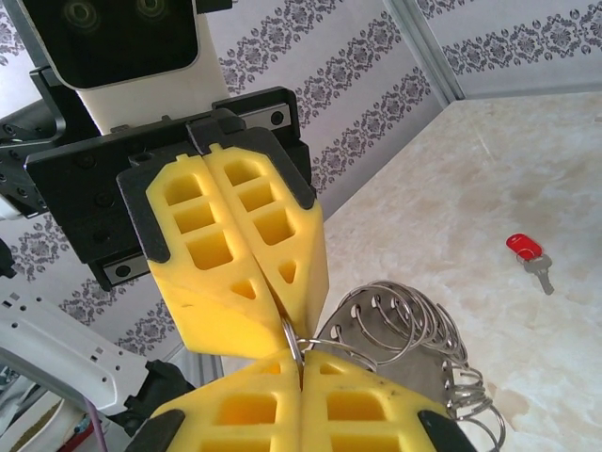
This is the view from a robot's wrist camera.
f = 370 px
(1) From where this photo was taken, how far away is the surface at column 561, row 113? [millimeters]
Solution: 541 millimeters from the camera.
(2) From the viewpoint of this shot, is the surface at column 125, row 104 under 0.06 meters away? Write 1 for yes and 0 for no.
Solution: 0
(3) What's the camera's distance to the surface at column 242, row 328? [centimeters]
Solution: I'd say 9.3 centimeters.
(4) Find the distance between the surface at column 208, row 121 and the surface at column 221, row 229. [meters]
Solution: Around 0.047 meters.
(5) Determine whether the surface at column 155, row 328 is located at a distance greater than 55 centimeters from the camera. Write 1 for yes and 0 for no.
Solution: 1
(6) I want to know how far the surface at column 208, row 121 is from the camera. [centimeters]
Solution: Somewhere near 12.8 centimeters.
